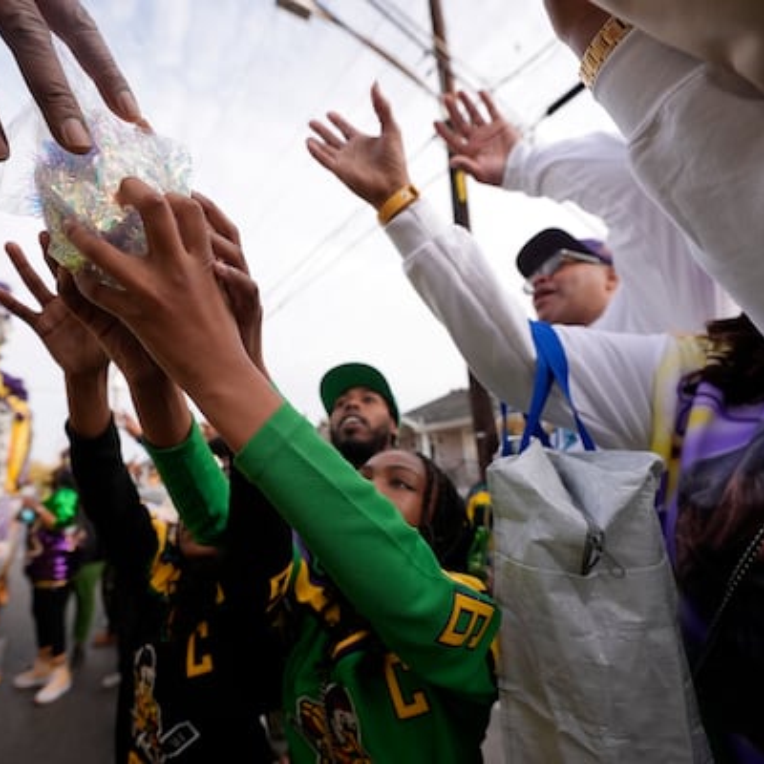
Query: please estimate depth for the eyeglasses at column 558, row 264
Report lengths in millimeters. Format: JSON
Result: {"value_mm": 1136}
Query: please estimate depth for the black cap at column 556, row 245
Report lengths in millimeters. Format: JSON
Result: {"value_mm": 1142}
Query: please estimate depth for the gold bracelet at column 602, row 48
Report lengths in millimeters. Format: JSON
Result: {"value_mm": 432}
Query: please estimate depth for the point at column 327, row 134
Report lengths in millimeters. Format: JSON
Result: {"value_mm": 845}
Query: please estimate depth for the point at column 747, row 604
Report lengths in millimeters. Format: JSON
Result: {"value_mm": 540}
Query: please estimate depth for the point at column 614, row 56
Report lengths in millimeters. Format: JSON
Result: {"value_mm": 422}
